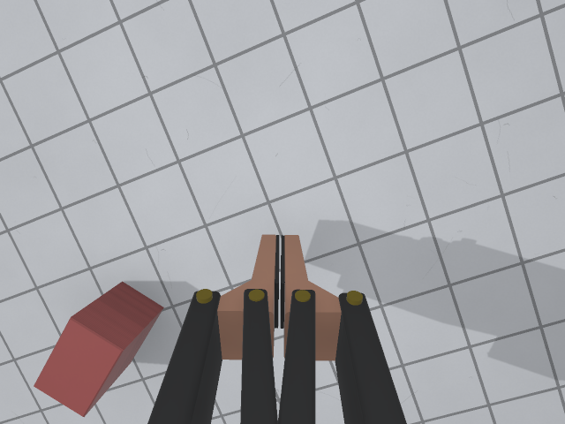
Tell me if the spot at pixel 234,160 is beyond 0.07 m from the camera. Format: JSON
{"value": true}
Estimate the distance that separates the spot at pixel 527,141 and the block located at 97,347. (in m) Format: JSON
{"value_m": 0.190}
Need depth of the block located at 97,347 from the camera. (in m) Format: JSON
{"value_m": 0.136}
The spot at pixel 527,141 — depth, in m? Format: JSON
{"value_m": 0.144}
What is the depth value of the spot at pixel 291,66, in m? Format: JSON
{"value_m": 0.147}
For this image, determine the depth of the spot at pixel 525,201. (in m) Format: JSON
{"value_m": 0.149}
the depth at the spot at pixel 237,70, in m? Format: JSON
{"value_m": 0.150}
